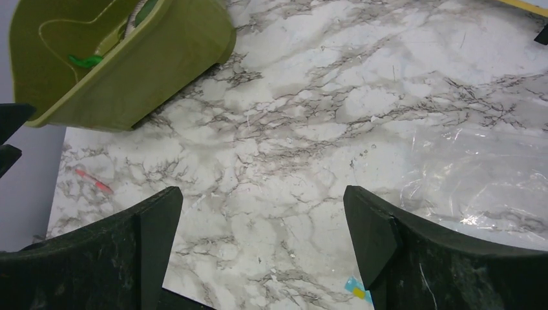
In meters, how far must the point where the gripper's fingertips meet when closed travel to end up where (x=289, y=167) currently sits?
0.265

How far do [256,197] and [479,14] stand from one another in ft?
1.225

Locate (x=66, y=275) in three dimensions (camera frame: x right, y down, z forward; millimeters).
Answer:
(-50, 28, 66)

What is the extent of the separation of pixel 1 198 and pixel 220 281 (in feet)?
1.865

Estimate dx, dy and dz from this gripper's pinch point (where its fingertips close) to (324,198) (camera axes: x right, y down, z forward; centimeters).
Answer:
(7.4, 3.9, 23.5)

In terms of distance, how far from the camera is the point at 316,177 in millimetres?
393

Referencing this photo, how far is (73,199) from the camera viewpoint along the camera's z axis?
641 mm

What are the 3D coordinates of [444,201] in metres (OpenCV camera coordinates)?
(0.196, 0.052, 0.322)

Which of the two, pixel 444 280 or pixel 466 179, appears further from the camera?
pixel 466 179

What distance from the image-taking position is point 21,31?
515mm

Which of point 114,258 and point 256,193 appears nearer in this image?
point 114,258

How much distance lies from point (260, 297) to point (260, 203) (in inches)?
5.35

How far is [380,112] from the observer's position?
1.203 ft

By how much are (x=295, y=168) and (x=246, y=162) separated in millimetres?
84

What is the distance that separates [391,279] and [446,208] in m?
0.277

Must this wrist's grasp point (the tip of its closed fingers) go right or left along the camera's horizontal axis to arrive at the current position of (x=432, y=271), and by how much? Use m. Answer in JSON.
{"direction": "right", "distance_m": 0.046}

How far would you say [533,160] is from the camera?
292 millimetres

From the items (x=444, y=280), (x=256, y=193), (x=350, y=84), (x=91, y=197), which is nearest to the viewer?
(x=444, y=280)

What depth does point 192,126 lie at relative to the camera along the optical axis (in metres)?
0.506

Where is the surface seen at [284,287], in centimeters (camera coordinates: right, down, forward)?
(1.1, 18.4, 39.4)

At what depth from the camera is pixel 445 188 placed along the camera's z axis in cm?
32.3

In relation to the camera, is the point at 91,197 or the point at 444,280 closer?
the point at 444,280

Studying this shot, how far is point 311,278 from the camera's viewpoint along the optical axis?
37.9 centimetres

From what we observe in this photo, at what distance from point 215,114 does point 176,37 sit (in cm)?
14.2

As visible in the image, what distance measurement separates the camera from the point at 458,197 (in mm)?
317

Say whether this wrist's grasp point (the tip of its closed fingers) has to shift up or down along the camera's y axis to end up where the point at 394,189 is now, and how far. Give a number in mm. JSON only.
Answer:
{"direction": "down", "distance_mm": 22}

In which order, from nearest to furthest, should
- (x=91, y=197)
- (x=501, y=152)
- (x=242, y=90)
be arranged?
(x=501, y=152) → (x=242, y=90) → (x=91, y=197)
